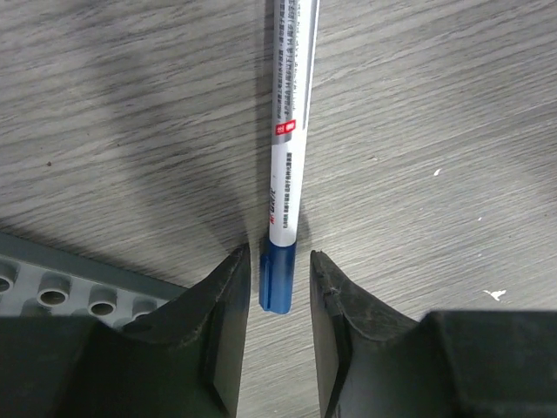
Input: How much distance separates the camera from the blue marker cap near x=278, y=257?
Output: ~14.3 cm
